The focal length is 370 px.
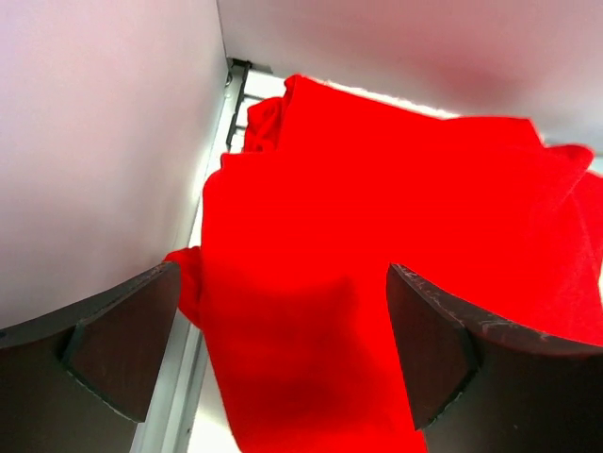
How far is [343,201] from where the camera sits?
20.9cm

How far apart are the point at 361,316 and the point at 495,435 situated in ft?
0.406

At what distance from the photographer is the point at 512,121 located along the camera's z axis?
27.1 cm

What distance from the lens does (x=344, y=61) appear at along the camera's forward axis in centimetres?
28.7

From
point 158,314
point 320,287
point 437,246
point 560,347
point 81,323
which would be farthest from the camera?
point 437,246

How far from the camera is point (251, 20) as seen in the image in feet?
0.851

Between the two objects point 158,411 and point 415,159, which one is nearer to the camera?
point 415,159

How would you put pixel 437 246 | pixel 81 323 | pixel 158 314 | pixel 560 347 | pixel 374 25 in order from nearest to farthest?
1. pixel 560 347
2. pixel 81 323
3. pixel 158 314
4. pixel 437 246
5. pixel 374 25

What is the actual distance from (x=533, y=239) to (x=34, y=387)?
25.2 cm

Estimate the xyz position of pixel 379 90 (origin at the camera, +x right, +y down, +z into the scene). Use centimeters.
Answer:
(7.3, -12.0, 31.5)

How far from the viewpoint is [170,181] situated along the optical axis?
0.234 meters

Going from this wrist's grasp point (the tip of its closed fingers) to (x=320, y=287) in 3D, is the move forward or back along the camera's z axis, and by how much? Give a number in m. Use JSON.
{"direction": "forward", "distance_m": 0.046}

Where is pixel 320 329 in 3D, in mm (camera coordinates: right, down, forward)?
(14, 52, 193)

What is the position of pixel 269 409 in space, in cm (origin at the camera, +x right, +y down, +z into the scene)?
(-1.3, 9.2, 18.9)

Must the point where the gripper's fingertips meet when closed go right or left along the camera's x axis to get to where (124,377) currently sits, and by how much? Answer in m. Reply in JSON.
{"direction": "left", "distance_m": 0.043}

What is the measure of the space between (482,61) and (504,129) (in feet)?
0.165

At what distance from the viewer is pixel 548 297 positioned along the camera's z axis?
0.725 ft

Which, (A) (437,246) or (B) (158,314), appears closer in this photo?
(B) (158,314)

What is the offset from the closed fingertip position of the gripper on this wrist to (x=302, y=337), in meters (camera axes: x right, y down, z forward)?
(0.010, 0.039, 0.043)

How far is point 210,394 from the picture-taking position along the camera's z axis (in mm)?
266

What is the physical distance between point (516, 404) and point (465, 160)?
0.634 ft

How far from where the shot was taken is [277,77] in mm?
324

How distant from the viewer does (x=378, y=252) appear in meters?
0.207

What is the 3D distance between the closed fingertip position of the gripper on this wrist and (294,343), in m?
0.060

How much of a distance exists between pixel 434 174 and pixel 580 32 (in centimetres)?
11.5

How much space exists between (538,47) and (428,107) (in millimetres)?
101
